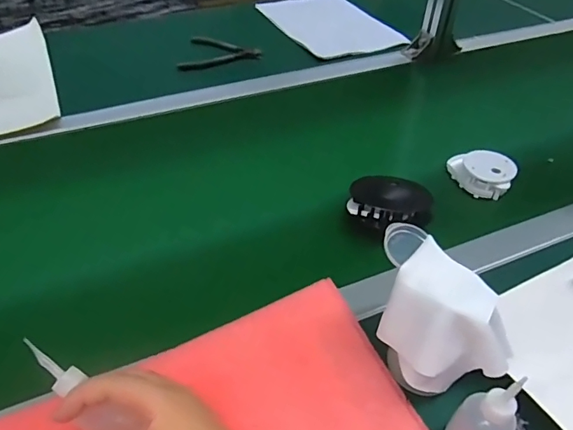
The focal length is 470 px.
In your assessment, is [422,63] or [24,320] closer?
[24,320]

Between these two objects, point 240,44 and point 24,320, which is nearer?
point 24,320

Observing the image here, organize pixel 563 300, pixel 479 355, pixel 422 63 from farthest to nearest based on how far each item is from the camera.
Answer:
pixel 422 63 > pixel 563 300 > pixel 479 355

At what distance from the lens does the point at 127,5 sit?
189.5 centimetres

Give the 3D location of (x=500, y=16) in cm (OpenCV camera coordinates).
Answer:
(49.4, -45.8, 108.9)

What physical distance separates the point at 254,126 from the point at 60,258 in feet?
1.259

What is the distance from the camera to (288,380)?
40.6 centimetres

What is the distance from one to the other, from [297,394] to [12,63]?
30.04 inches

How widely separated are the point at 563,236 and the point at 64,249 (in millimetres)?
684

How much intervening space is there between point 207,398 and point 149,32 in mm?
735

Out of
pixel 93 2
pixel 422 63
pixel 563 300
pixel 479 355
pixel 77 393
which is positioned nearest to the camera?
pixel 77 393

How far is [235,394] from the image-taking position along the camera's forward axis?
1.290 ft

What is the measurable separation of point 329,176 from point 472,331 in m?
0.607

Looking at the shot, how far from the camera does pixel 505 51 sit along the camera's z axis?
0.916 meters

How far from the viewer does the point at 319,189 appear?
927mm

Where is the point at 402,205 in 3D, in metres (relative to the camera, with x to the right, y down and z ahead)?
(0.129, -0.010, 0.527)

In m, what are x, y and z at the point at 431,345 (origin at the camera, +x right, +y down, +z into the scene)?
(0.106, 0.096, 0.346)

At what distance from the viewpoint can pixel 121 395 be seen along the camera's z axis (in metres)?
0.308

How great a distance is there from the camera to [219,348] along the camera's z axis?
1.351 ft

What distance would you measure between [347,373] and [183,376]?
139 mm

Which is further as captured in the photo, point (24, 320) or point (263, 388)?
point (24, 320)

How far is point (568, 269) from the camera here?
494mm

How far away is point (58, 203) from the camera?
706mm
